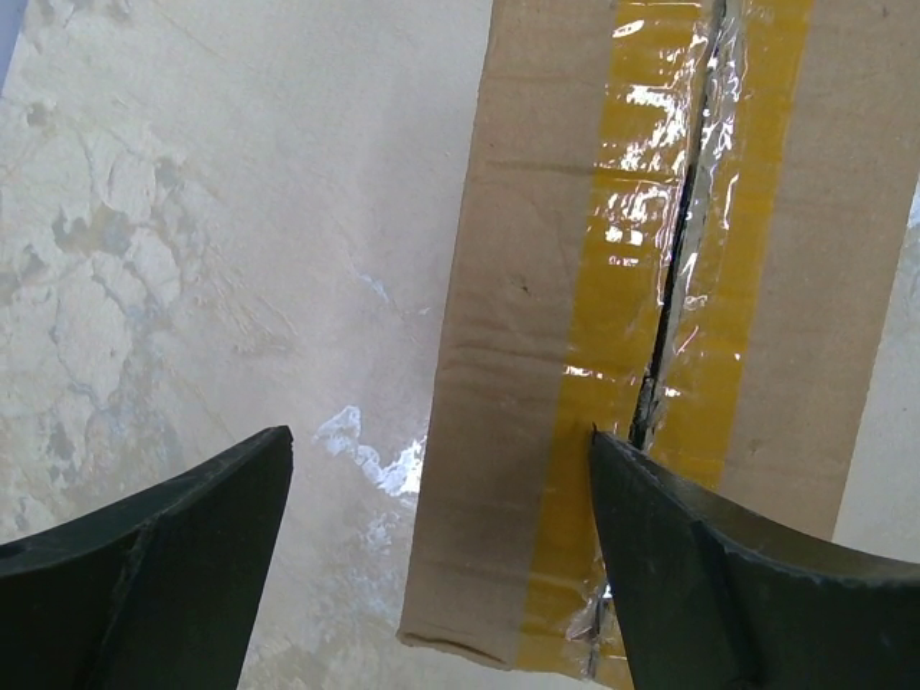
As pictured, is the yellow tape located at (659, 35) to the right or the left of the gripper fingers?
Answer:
right
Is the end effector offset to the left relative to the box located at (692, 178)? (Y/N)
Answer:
Y
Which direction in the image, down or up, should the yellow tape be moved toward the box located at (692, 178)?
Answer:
down
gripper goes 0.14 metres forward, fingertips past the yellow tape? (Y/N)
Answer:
Y
